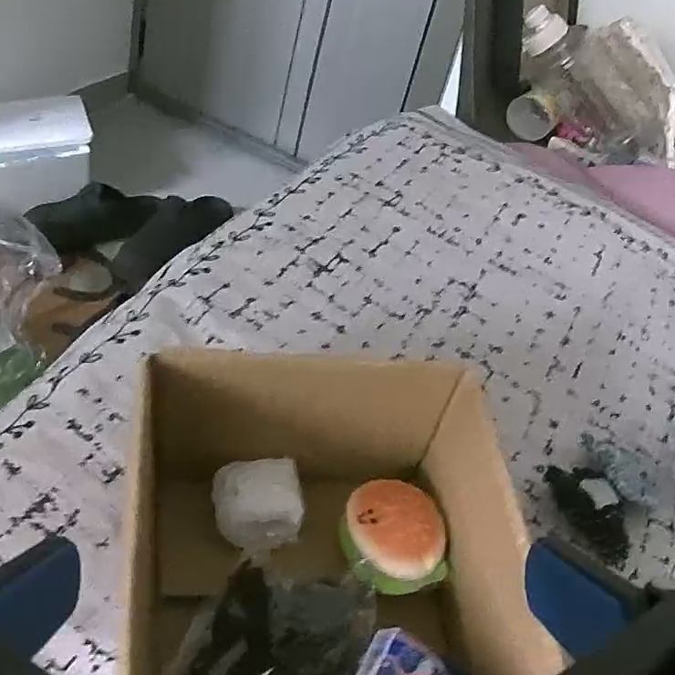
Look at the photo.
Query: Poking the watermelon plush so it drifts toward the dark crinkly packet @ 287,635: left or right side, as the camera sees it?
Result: right
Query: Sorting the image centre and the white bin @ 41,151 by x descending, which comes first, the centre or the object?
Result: the centre
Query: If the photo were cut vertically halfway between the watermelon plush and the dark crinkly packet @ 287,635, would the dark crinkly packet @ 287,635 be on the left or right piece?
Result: left
